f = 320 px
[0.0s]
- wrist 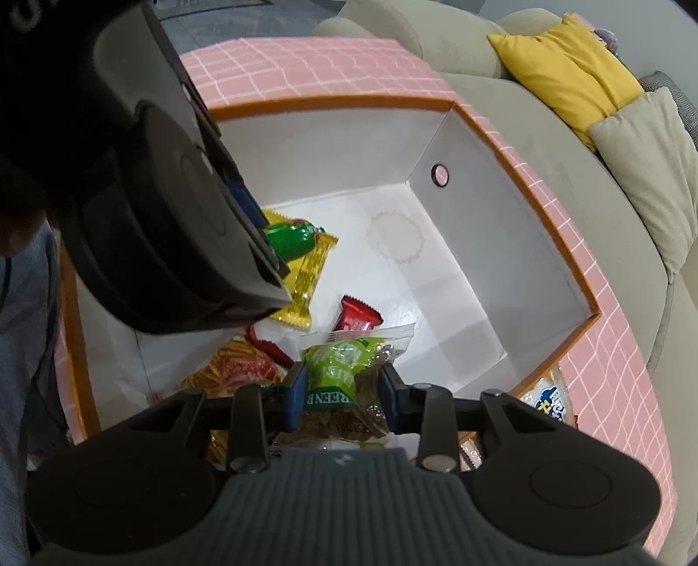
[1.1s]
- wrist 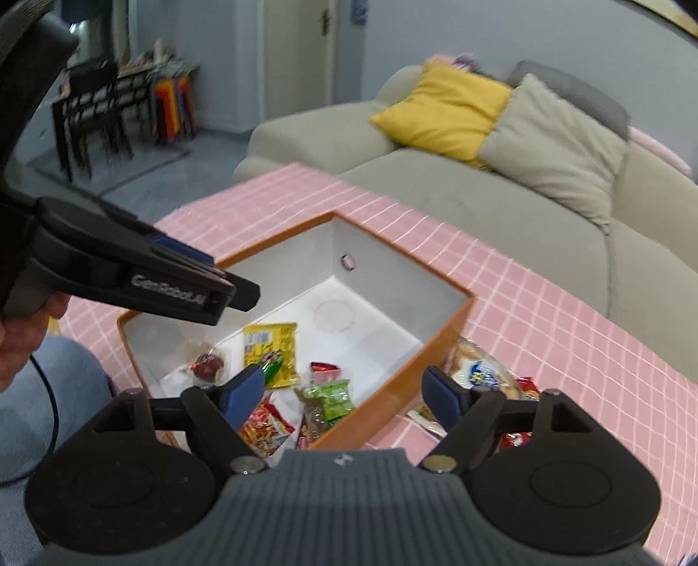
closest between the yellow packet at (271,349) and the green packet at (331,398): the green packet
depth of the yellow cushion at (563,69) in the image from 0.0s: 55 cm
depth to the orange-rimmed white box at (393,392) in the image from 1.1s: 25 cm
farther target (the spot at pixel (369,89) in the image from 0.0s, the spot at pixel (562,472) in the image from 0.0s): the spot at pixel (369,89) in the image from 0.0s
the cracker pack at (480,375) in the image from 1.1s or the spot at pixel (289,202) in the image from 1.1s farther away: the spot at pixel (289,202) in the image from 1.1s
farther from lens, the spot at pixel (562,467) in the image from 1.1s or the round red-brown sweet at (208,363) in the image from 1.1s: the round red-brown sweet at (208,363) in the image from 1.1s
